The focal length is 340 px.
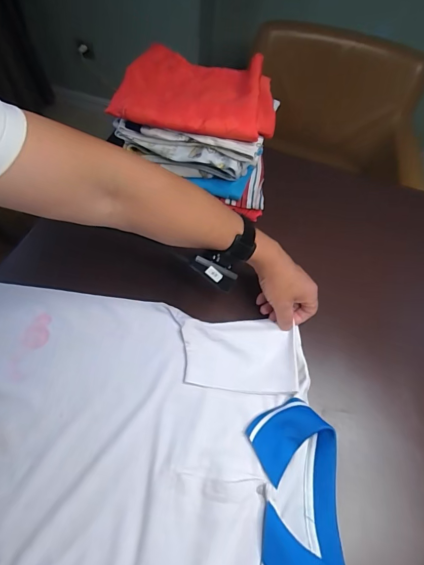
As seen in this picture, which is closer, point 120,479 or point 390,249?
point 120,479

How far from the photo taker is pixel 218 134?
1.666ft

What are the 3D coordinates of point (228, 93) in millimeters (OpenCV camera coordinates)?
(27, -309, 520)

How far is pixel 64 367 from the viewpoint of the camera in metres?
0.524

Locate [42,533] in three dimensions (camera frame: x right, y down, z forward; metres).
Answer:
(-0.193, 0.280, 0.437)

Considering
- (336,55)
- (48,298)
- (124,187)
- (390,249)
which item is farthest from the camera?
(336,55)

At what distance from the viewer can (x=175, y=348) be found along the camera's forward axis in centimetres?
54.5

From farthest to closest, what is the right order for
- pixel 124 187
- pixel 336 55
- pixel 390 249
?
1. pixel 336 55
2. pixel 390 249
3. pixel 124 187

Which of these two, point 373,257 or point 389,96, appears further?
point 389,96

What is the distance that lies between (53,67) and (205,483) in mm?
1941

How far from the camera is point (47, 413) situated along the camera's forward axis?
0.494 metres

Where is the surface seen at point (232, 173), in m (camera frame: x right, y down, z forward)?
(0.034, -0.185, 0.555)

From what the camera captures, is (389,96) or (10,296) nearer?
(10,296)

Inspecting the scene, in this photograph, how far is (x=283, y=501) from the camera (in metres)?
0.467

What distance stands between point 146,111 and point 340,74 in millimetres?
924

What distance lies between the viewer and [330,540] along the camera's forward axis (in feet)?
1.483

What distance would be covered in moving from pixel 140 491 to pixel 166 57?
0.658 metres

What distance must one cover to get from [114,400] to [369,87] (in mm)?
1216

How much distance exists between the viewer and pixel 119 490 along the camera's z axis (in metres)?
0.461

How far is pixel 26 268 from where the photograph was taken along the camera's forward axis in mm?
589

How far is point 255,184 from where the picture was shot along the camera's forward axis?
64.2 cm

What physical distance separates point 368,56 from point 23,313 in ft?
3.985

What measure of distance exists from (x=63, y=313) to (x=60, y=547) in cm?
28.8
